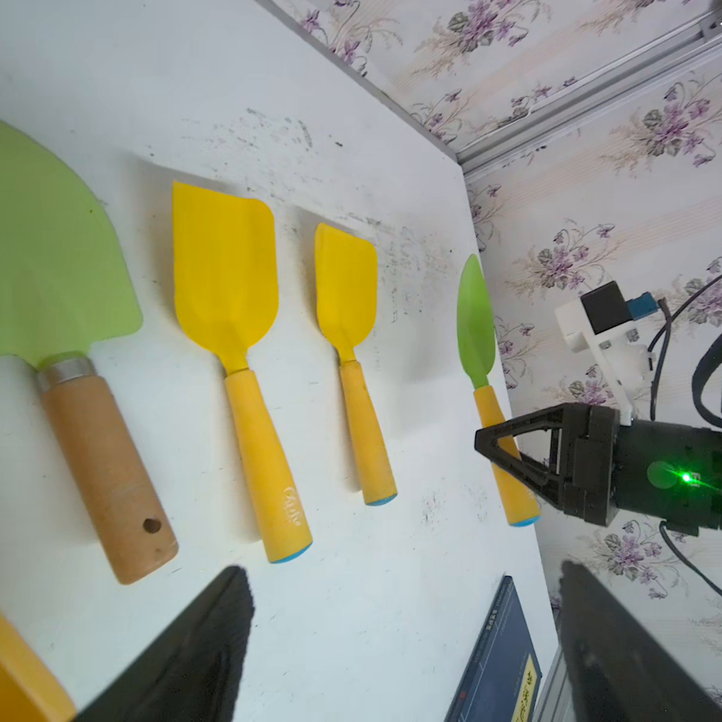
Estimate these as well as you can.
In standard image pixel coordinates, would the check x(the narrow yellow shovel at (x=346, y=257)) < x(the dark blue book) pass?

Yes

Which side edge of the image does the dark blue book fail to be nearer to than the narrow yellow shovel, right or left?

Left

